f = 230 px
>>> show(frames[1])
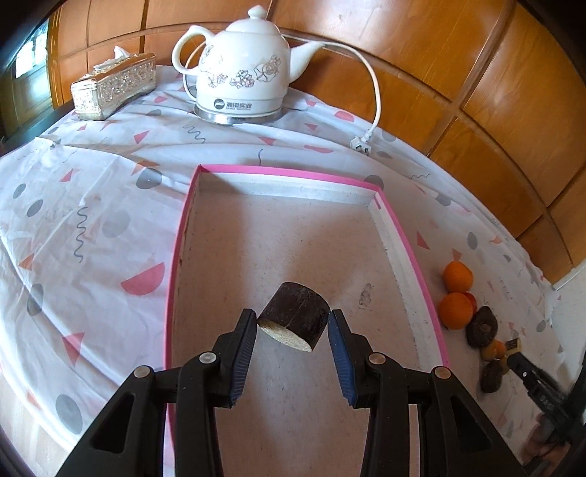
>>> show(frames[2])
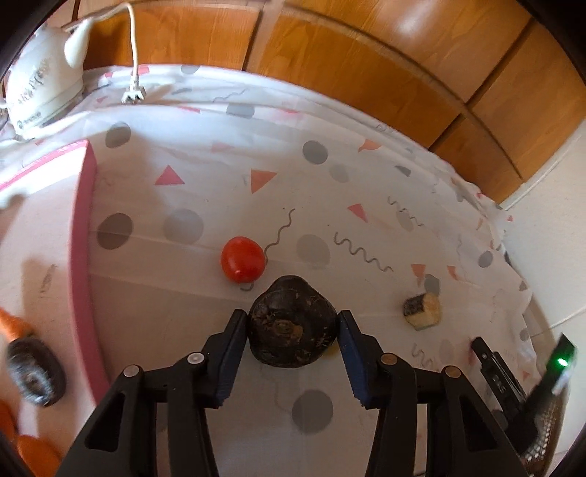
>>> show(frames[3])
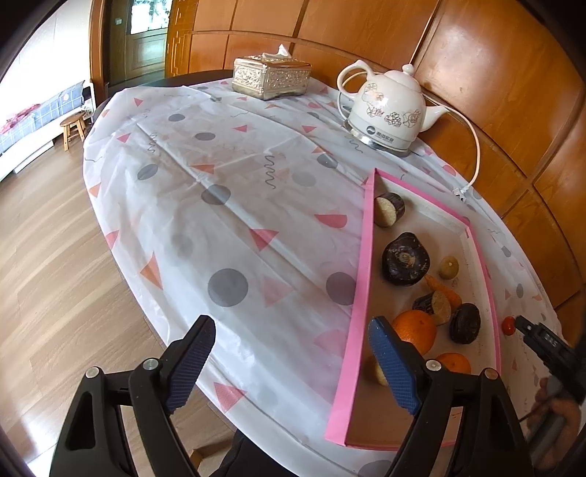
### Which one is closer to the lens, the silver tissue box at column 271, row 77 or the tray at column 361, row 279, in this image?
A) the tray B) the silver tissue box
A

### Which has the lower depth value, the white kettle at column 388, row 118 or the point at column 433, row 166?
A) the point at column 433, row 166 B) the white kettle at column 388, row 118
B

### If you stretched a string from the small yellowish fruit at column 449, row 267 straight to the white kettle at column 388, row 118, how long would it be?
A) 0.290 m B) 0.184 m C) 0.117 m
A

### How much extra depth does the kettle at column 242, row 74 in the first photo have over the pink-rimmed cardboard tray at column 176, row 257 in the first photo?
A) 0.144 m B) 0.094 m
B

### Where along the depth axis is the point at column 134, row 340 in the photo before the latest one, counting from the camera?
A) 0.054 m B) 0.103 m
B

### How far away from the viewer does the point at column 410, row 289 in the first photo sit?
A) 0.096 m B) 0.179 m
B

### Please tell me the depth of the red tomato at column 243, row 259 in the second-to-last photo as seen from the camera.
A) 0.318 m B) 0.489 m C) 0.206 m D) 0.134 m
D

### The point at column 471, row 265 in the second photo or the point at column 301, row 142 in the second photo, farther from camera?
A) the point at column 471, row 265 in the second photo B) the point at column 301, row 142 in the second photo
A

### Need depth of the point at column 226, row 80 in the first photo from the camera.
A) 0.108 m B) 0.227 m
B

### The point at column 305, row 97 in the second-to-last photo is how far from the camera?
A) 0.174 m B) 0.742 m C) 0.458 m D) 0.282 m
D

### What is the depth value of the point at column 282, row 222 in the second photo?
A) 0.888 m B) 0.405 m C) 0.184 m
C

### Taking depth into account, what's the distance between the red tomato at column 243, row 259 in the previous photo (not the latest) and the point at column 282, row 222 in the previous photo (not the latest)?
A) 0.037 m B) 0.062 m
B

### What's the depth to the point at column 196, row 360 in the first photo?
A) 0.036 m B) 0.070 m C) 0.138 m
B

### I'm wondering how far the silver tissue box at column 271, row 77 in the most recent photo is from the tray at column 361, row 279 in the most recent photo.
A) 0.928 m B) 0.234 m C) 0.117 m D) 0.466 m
D

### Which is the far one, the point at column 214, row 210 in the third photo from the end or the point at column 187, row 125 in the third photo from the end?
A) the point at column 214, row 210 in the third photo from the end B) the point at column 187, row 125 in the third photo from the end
B

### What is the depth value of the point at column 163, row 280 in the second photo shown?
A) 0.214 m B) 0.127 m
B

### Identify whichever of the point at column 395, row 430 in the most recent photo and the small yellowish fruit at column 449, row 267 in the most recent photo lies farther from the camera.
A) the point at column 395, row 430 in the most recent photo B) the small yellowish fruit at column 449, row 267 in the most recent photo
B

